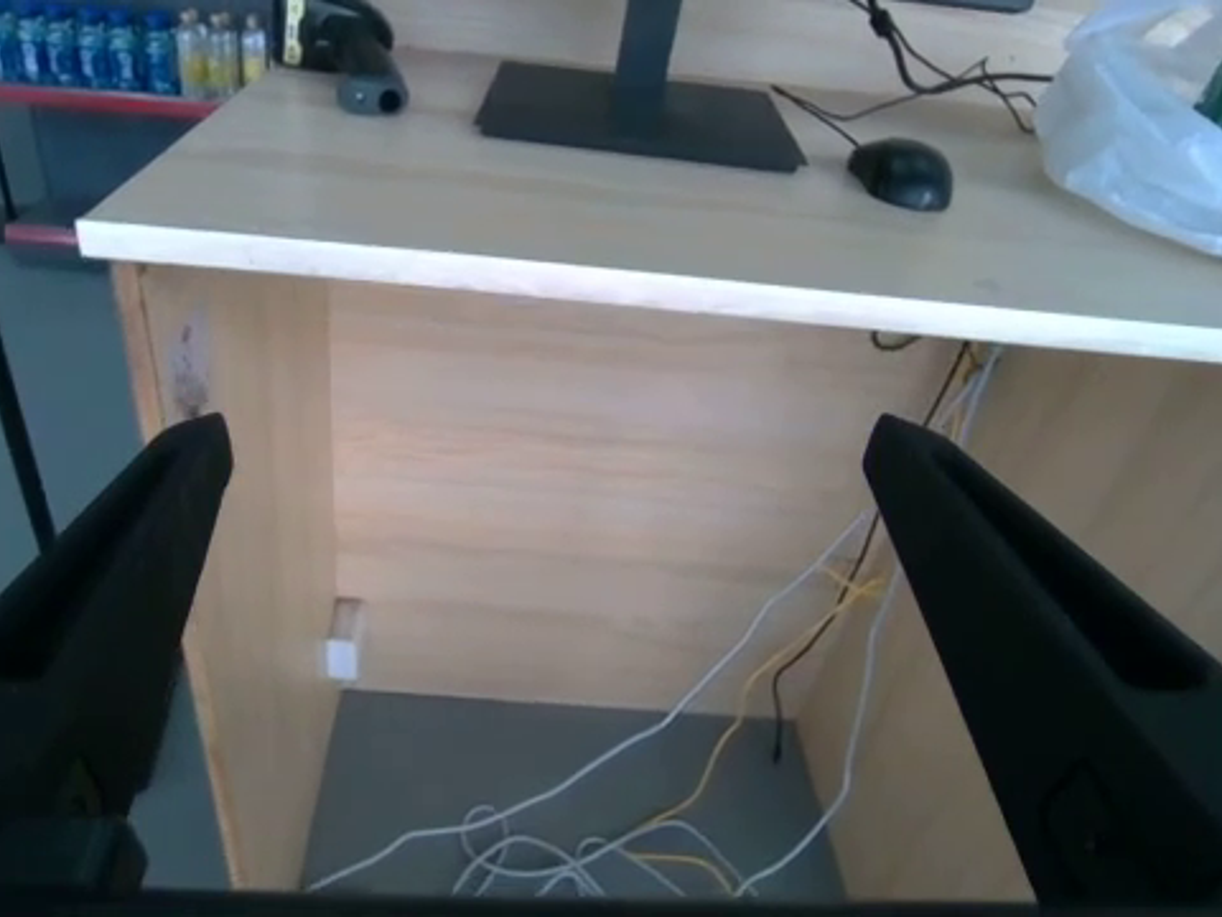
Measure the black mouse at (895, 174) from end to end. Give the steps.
Real size ≈ 5.7 cm
Edge pixels: (854, 174), (950, 174)
Apparent size = 950 - 854 = 96 px
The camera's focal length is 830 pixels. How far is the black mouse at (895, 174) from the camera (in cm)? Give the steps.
Depth = focal length · real size / apparent size = 830 · 5.7 / 96 = 49.3 cm
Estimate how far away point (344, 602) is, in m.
1.152
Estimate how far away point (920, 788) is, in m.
0.988
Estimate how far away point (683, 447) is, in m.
0.998
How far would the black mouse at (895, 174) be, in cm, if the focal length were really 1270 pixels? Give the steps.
Depth = focal length · real size / apparent size = 1270 · 5.7 / 96 = 75.4 cm
